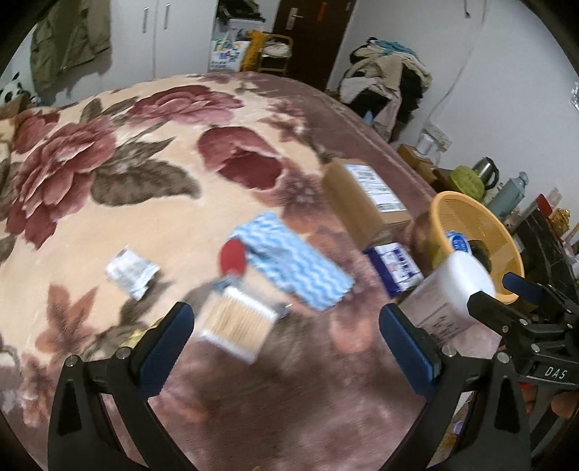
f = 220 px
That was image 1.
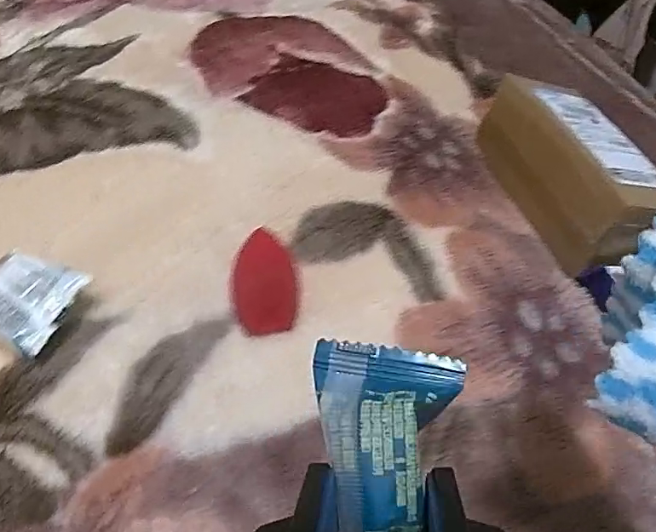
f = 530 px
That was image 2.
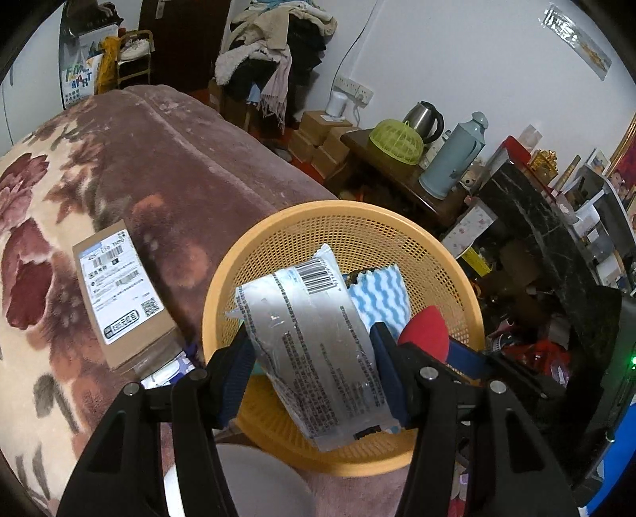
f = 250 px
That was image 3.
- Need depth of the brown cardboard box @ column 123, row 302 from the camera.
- Estimated at 18.5 centimeters.
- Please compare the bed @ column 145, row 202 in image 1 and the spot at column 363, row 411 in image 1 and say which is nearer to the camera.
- It's the spot at column 363, row 411 in image 1.
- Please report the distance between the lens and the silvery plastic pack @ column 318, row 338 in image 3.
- About 10.1 centimeters from the camera.
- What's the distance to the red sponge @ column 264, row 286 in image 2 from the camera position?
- Approximately 28.1 centimeters.
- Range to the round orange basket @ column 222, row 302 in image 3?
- Somewhere near 19.9 centimeters.
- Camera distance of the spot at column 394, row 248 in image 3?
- 29.0 centimeters from the camera.
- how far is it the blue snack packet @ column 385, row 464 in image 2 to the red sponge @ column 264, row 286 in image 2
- 18.4 centimeters
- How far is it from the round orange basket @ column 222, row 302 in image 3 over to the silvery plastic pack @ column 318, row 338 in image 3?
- That's roughly 12.7 centimeters.
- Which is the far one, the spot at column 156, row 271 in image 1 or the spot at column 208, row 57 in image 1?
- The spot at column 208, row 57 in image 1 sits farther back.
